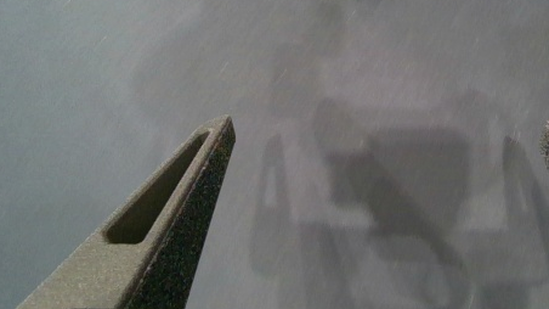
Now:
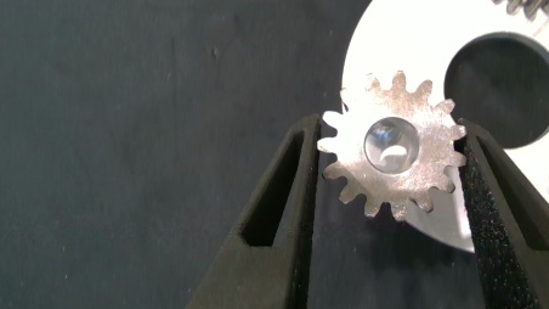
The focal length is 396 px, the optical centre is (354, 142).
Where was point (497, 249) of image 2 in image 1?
on the gripper
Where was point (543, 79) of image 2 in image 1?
out of view
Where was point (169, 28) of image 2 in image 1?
out of view
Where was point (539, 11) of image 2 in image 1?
out of view
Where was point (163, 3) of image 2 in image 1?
out of view
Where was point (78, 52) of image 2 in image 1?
out of view
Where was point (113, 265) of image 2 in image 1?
out of view
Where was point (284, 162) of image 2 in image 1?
on the gripper
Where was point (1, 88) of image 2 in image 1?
out of view
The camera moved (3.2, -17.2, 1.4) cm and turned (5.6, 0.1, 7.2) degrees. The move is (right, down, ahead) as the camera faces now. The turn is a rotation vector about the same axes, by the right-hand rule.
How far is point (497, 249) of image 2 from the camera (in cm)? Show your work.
Match in image 1: it moves with the camera, so can't triangulate
Depth by eye ≈ 8.7 cm
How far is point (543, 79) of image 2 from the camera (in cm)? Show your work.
Match in image 1: out of view, so can't triangulate
Depth by eye ≈ 17.5 cm
